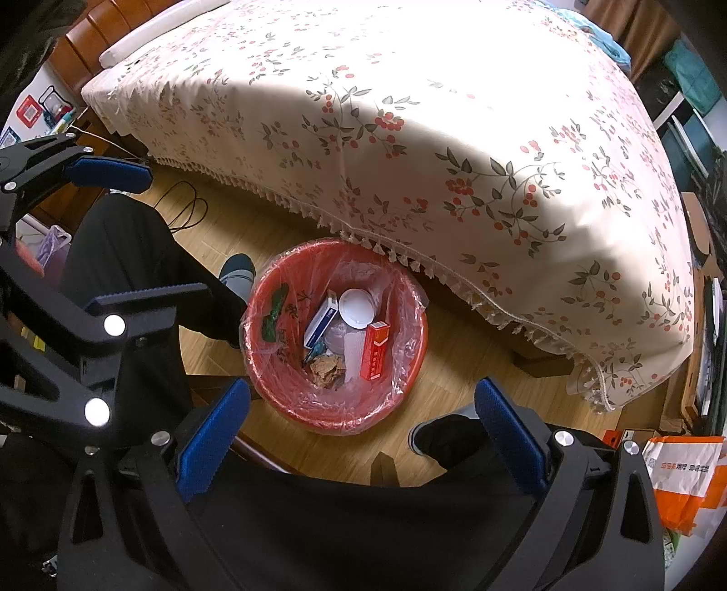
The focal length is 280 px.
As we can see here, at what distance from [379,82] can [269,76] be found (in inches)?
5.62

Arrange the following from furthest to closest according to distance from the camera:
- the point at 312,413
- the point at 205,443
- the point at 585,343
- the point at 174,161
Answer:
the point at 174,161, the point at 312,413, the point at 585,343, the point at 205,443

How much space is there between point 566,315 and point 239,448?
1.373ft

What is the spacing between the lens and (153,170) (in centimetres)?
92.1

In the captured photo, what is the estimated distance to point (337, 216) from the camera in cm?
41.5

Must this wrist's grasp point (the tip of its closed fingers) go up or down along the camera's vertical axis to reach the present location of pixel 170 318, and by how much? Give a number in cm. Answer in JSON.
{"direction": "up", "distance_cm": 3.0}

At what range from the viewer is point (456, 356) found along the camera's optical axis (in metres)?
0.699

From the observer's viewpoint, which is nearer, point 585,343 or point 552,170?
point 552,170

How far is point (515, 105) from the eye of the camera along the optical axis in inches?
8.63

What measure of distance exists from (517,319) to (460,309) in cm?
35.3

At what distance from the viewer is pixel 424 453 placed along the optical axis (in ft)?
1.931

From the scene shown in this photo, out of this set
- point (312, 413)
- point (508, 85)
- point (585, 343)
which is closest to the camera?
point (508, 85)

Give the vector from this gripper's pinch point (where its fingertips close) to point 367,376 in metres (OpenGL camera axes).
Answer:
(0.017, -0.131, -0.483)

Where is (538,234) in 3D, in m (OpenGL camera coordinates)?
(0.171, 0.064, -0.223)

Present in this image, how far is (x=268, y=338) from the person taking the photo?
0.483 metres

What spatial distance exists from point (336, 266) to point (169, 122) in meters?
0.495

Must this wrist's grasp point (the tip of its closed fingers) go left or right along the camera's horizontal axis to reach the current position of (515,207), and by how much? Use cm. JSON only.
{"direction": "right", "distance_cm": 14.4}

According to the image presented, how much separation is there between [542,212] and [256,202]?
845 mm

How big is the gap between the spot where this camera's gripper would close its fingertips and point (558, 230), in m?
0.223

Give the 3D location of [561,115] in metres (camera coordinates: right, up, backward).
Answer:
(0.249, 0.229, -0.218)

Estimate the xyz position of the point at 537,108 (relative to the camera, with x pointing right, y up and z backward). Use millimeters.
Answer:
(209, 226, -220)

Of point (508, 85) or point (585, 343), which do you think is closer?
point (508, 85)

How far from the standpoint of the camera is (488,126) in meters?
0.209

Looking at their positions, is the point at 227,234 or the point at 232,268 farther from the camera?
the point at 227,234

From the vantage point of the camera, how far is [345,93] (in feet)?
0.753

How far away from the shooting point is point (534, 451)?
63mm

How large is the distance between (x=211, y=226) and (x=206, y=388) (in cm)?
62.9
